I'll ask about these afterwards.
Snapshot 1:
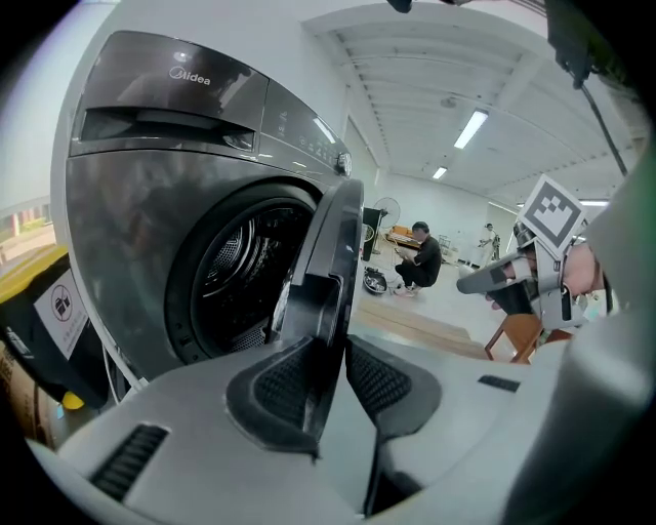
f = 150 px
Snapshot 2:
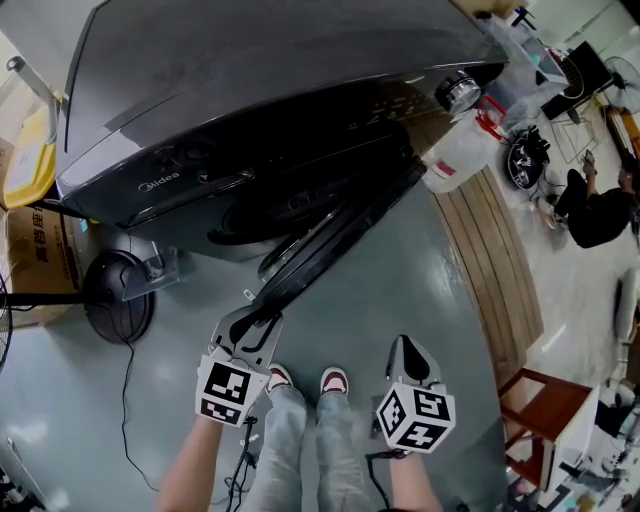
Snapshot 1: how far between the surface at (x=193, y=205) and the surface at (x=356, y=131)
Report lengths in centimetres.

about 333.8 centimeters

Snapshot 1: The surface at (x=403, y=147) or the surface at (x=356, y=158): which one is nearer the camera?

the surface at (x=356, y=158)

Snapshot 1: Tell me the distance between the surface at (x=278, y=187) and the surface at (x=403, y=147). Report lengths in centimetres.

about 459.4 centimeters

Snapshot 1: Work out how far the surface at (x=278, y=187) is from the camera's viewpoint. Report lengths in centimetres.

about 22.0 centimeters

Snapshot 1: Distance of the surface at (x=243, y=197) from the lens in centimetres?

about 17.7 centimeters

